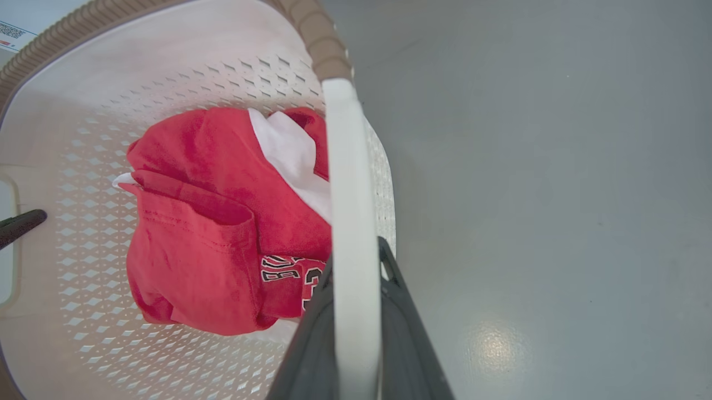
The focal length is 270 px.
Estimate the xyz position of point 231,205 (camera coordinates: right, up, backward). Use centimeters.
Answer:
(-7.9, -0.2, -17.0)

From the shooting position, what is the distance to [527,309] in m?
0.201

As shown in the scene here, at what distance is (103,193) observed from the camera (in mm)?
210

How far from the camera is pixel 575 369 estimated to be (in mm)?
187

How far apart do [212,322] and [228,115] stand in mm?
137

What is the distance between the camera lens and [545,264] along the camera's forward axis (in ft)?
0.648

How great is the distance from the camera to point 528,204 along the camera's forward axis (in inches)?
7.84

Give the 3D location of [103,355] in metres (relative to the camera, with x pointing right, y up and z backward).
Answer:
(-0.193, -0.116, -0.197)

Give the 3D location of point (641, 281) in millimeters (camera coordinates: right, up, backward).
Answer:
(194, -53, -176)

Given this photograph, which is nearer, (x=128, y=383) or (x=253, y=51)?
(x=253, y=51)

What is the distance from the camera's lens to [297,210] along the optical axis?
169 millimetres

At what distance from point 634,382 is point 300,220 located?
0.250 metres

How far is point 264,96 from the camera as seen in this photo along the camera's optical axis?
0.169 meters

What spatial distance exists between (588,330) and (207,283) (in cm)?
26.2

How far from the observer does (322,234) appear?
0.170 metres

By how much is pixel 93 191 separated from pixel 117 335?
11.6 cm

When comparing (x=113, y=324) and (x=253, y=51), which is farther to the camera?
(x=113, y=324)

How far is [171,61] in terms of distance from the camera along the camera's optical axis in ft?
0.452

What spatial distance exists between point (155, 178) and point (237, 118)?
7.3 cm

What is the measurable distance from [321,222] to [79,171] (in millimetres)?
192

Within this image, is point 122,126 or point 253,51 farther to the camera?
point 122,126
